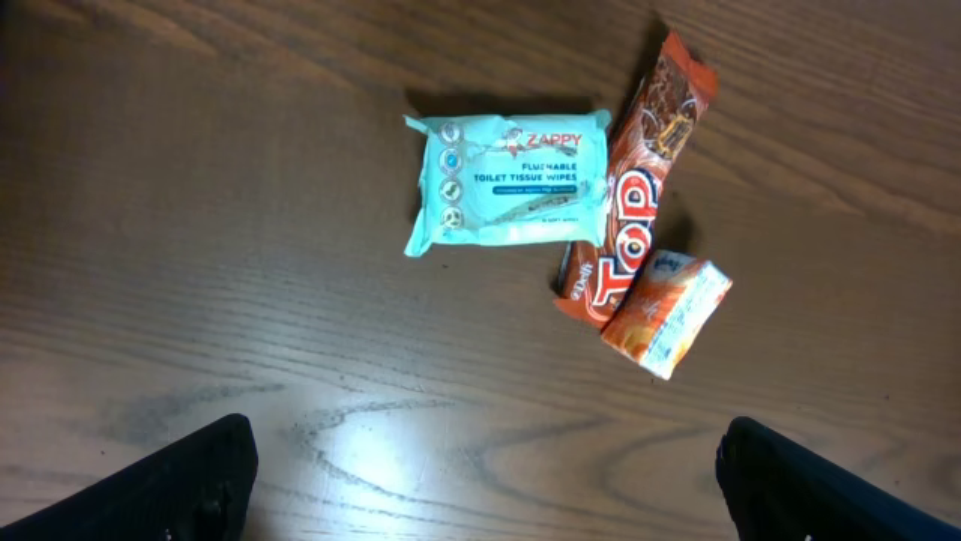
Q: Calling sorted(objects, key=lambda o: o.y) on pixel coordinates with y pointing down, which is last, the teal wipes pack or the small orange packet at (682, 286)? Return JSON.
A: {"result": "the small orange packet"}
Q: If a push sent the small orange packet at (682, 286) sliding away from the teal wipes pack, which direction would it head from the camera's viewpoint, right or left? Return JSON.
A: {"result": "right"}
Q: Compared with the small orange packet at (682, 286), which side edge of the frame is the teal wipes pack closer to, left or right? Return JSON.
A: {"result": "left"}
